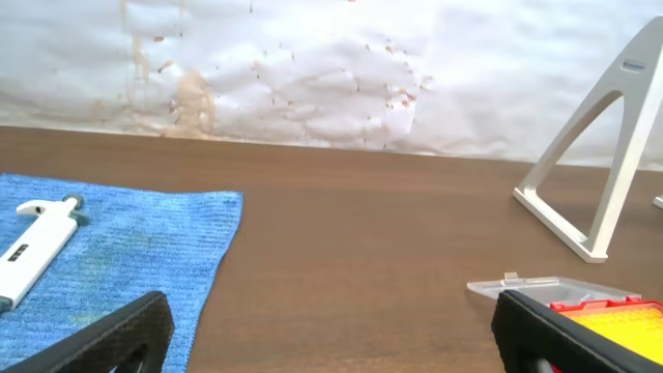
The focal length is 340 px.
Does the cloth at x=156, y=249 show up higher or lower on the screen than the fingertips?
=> higher
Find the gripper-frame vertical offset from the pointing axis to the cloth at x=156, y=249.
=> 136 mm down
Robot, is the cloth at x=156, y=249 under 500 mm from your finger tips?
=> yes
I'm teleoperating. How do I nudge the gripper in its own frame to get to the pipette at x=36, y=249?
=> 273 mm left, 111 mm down, 158 mm forward
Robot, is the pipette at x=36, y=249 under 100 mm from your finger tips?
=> no
